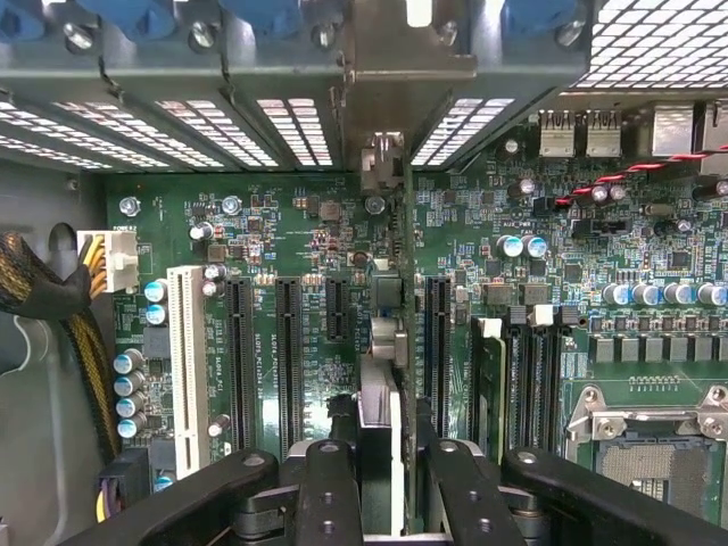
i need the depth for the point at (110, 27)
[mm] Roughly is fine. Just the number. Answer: 72
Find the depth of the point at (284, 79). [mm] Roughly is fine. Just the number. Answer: 78
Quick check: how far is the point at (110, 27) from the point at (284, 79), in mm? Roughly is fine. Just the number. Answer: 29
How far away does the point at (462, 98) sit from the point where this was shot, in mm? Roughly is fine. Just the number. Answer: 89
